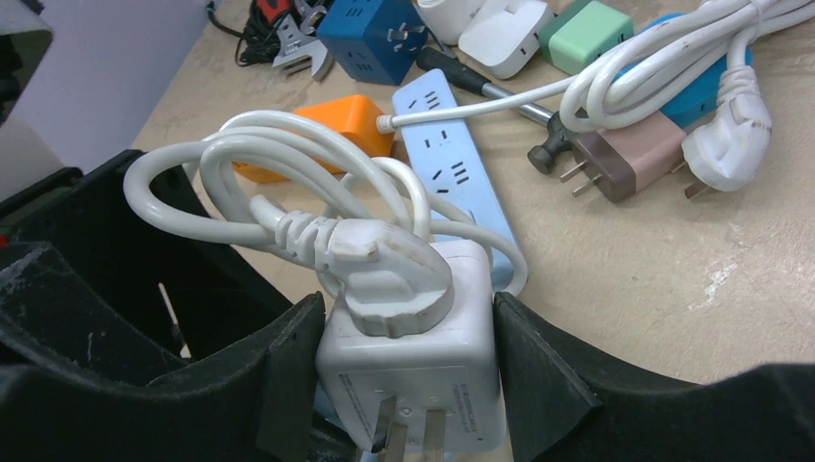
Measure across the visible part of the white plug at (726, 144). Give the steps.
Physical size ≈ 4.7 cm
Edges: (704, 183), (759, 90)
Size in pixels = √((759 - 704)² + (183 - 90)²) = 108 px
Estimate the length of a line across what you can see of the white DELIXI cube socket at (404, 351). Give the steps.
Physical size ≈ 5.3 cm
Edges: (316, 361), (493, 343)
Size in pixels = √((493 - 316)² + (361 - 343)²) = 178 px
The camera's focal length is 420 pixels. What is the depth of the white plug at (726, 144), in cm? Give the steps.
Depth = focal length × physical size / size in pixels = 420 × 4.7 / 108 = 18.3 cm
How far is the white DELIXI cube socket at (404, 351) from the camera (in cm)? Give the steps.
Depth = focal length × physical size / size in pixels = 420 × 5.3 / 178 = 12.5 cm
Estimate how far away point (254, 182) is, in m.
0.393
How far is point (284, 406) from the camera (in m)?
0.102
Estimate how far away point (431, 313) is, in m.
0.120
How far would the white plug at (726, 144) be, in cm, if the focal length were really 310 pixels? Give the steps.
Depth = focal length × physical size / size in pixels = 310 × 4.7 / 108 = 13.5 cm
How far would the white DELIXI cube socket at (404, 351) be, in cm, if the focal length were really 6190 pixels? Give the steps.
Depth = focal length × physical size / size in pixels = 6190 × 5.3 / 178 = 184.3 cm
